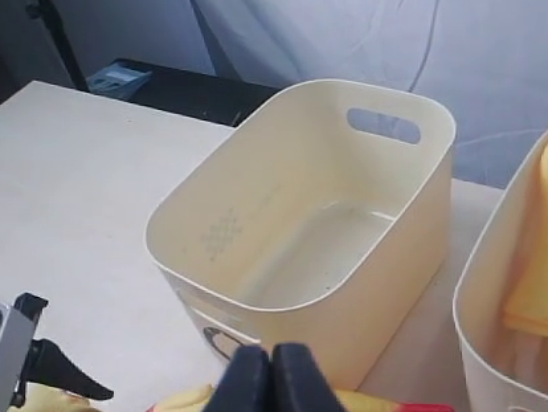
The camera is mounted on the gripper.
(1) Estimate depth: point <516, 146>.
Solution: Approx. 79.3 cm
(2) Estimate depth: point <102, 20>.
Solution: Approx. 145.1 cm
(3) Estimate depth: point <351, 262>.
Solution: Approx. 63.0 cm
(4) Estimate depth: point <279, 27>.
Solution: Approx. 93.6 cm
